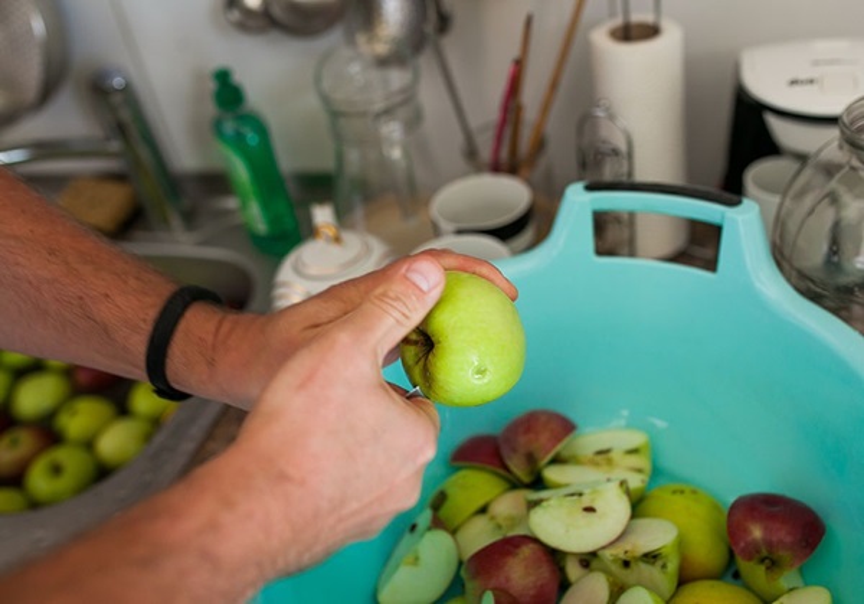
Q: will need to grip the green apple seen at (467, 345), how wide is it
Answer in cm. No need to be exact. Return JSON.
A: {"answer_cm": 7}
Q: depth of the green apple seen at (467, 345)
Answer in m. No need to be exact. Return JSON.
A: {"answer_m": 0.80}
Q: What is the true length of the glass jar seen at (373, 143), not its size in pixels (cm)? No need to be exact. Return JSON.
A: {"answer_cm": 20}
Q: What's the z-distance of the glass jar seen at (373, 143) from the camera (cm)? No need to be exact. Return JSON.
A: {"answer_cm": 121}
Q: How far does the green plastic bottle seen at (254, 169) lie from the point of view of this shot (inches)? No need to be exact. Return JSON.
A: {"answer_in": 49}
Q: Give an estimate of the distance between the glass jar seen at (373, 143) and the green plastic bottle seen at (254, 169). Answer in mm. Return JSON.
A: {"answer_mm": 122}
